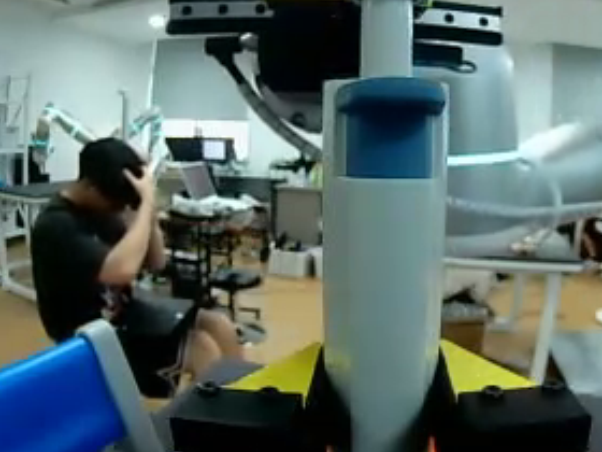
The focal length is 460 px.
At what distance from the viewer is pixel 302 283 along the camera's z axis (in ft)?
12.398

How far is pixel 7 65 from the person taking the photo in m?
3.913

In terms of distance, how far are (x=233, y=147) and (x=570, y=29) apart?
4177 mm

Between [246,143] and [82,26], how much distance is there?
8.583 ft

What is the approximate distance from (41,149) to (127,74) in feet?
12.114

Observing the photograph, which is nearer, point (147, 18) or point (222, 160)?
point (147, 18)

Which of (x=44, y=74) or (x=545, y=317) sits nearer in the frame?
(x=545, y=317)

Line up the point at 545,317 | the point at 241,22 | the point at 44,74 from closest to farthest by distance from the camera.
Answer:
the point at 241,22 < the point at 545,317 < the point at 44,74

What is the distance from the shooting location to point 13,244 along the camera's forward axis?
4.099 meters

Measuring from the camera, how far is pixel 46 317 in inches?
49.32

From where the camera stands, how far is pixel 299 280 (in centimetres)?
382.4

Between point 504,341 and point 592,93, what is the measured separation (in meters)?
3.621

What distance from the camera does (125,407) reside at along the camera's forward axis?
26.7 centimetres

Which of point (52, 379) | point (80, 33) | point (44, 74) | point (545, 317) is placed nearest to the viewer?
point (52, 379)

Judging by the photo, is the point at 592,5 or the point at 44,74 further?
the point at 44,74

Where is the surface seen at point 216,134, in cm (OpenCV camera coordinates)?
(-109.5, -113.1, 566.0)

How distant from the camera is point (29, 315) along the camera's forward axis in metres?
2.637

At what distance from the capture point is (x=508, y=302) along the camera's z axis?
10.709 feet

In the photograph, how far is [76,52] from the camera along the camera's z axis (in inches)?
190.85

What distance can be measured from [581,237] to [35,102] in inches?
241.52

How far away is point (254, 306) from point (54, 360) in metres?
3.010

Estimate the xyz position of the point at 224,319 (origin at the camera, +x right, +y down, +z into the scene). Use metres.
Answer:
(-0.271, 0.328, 1.567)

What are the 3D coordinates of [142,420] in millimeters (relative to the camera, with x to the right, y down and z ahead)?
(-109, 131, 276)
